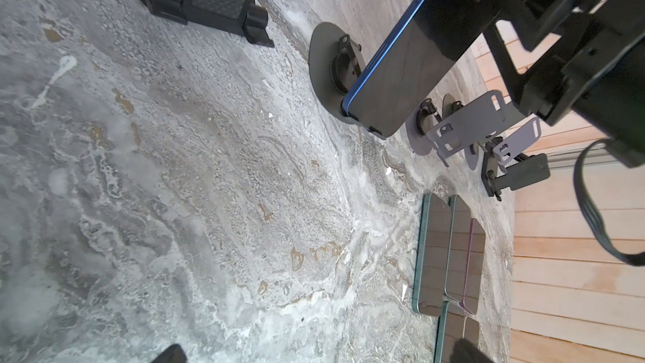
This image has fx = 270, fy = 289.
Give me the in-plane correction for aiming the gripper at the blue phone seen at (452, 9).
A: right by 9 centimetres and up by 11 centimetres B: left by 9 centimetres and down by 11 centimetres C: left by 9 centimetres and up by 11 centimetres D: right by 9 centimetres and down by 11 centimetres
=> A
If we only count the gripper's forward direction, how far is the blue phone seen at (452, 9) from the fingertips?
A: 9 centimetres B: 15 centimetres C: 25 centimetres
=> B
